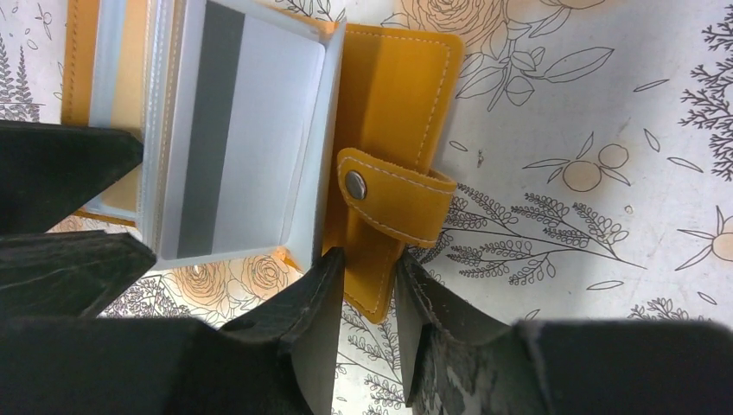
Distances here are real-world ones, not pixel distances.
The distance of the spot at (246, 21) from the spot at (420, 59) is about 58 mm.
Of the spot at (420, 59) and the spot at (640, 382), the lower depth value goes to the spot at (640, 382).
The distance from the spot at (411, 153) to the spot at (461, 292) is 59 mm.
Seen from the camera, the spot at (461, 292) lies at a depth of 146 mm.
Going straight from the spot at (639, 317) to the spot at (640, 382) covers 120 mm.
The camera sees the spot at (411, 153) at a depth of 127 mm.
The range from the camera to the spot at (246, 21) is 120 mm.
